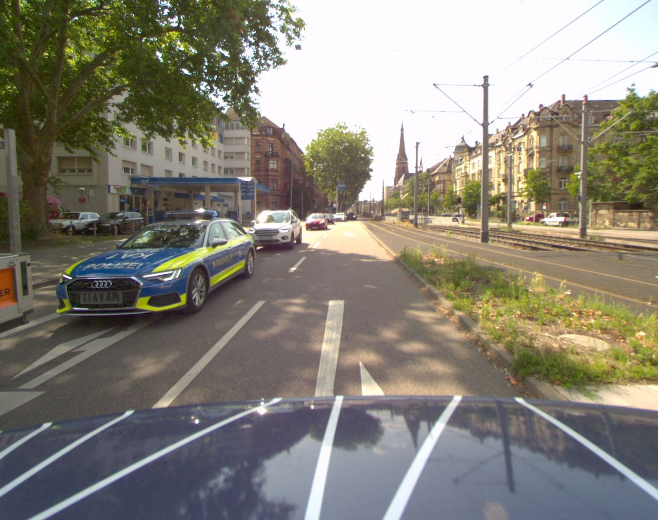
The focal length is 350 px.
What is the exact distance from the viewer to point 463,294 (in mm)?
6244

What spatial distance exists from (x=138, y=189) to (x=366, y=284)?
37210 mm

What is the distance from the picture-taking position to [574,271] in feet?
28.3

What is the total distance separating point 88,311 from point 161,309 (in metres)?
0.86

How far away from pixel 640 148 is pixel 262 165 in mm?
53698

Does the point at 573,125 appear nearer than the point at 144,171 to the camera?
No

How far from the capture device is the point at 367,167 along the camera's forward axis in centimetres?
7140

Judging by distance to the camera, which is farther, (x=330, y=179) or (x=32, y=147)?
(x=330, y=179)

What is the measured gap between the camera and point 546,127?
5548 cm

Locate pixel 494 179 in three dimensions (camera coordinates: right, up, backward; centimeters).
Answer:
(3746, 1806, -7624)

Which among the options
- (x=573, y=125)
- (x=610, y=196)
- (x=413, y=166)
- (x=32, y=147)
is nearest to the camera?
(x=32, y=147)

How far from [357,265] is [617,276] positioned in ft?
20.7

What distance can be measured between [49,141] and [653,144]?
1963 inches

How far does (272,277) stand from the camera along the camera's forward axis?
30.1 feet

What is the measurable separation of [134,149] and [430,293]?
129 ft

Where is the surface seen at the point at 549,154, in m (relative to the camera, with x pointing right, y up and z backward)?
(37.09, 17.58, -55.85)

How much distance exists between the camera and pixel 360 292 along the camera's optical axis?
7.18m

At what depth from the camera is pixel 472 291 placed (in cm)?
666

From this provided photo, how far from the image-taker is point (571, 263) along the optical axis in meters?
9.72

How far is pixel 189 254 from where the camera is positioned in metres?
5.96

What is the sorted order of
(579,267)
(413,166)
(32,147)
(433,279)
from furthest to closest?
(413,166), (32,147), (579,267), (433,279)

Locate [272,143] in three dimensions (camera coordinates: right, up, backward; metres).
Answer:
(-10.57, 22.08, -64.37)

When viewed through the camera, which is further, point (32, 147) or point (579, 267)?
point (32, 147)
